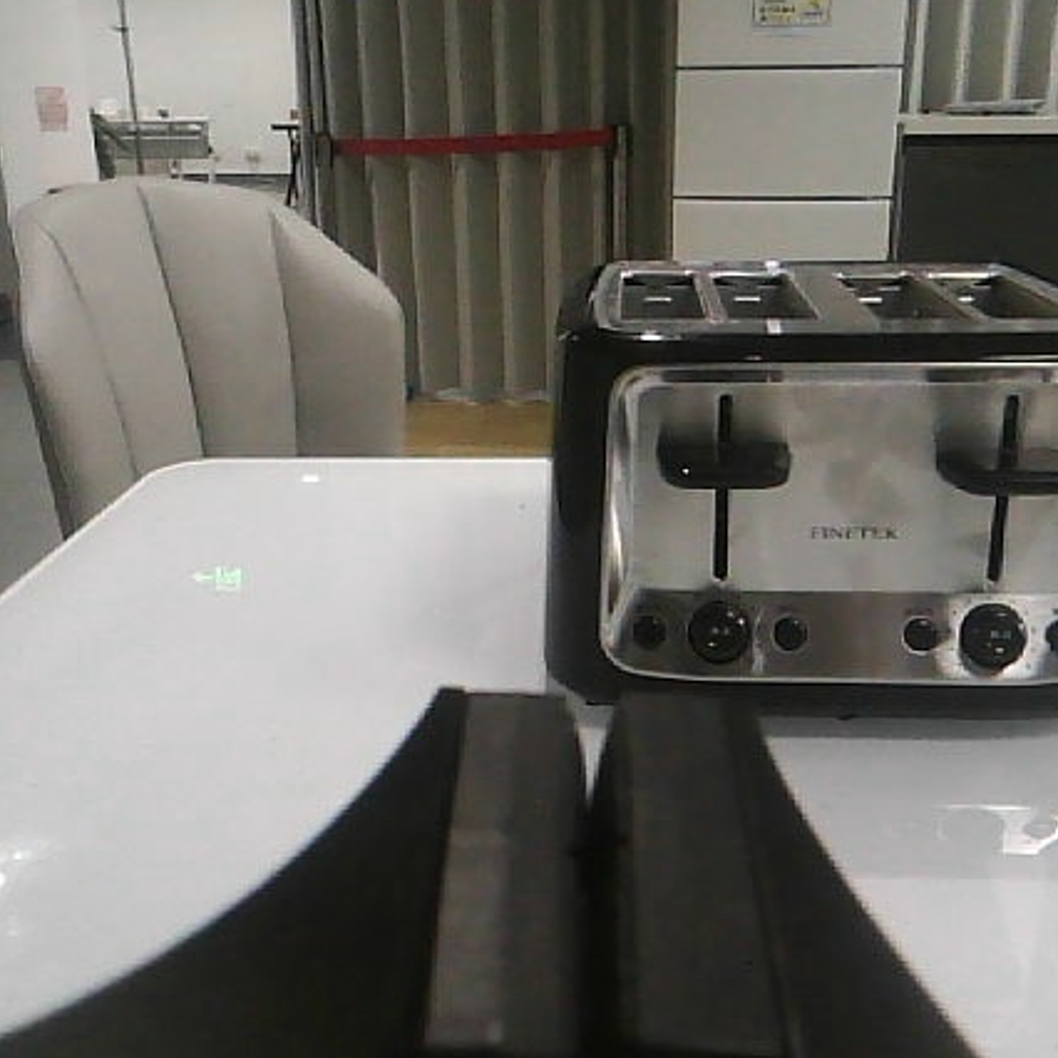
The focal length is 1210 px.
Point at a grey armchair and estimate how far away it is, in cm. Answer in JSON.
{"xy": [192, 319], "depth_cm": 152.7}
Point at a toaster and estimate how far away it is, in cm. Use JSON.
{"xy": [860, 488], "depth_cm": 50.4}
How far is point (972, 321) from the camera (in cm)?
51.8
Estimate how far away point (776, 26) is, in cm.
315.0
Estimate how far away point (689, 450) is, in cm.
49.3
